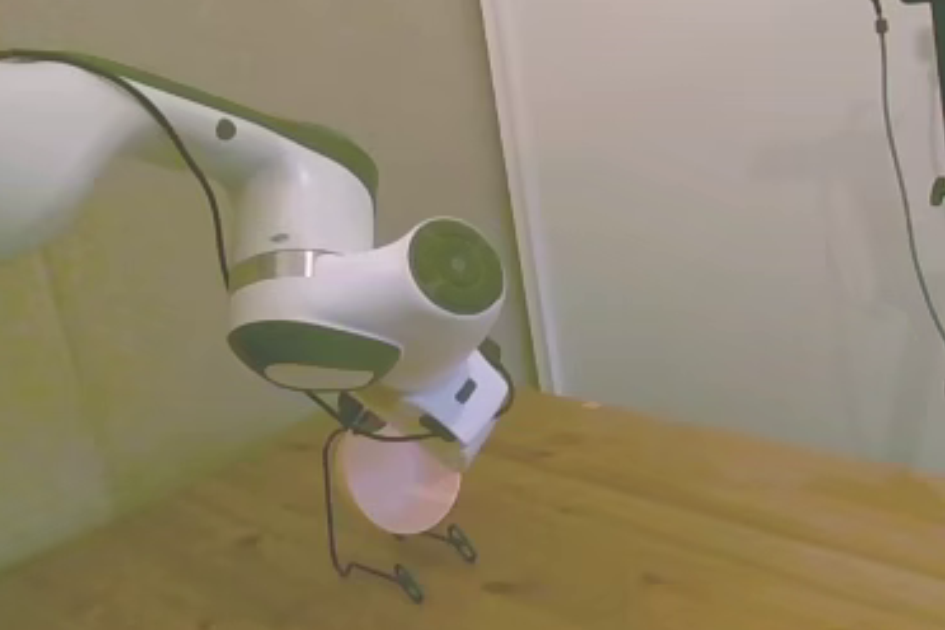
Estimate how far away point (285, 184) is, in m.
0.658
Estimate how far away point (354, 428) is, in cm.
90.5
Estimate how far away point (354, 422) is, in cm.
89.6
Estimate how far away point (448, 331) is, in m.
0.644
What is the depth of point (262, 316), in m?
0.620
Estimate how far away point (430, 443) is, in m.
0.822
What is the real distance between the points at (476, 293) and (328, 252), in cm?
9.9
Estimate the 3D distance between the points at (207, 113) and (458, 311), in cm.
19.6
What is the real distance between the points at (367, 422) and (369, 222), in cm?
26.0
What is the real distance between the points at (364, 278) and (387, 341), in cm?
4.7
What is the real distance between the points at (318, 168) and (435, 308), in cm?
13.1
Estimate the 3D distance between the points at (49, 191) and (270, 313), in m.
0.162
